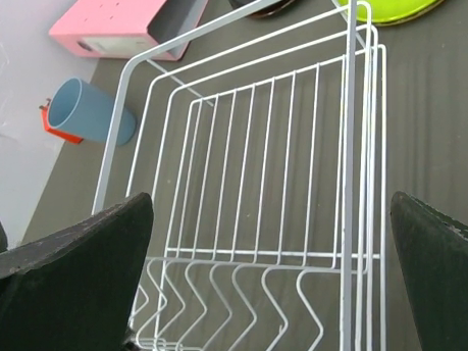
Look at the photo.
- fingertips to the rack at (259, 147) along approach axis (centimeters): 22.0
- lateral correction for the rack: left
